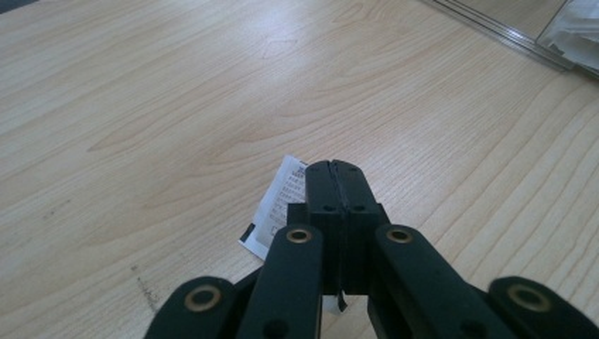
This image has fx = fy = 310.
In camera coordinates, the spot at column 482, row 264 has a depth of one hundred forty-three millimetres.
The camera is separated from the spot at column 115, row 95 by one hundred ninety-nine millimetres.
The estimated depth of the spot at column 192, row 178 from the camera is one hundred sixty-seven millimetres.
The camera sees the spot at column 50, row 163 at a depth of one hundred seventy-two millimetres.
